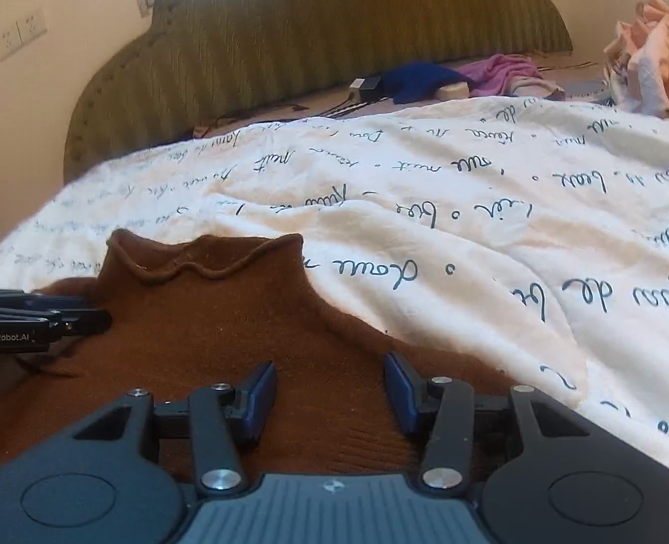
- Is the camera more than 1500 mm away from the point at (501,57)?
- No
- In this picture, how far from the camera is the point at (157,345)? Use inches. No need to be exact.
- About 7 in
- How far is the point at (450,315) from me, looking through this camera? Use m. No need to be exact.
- About 0.15 m
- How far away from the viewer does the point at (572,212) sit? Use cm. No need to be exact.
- About 19 cm
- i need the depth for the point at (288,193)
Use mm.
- About 280 mm
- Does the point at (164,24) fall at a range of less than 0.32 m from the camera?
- No
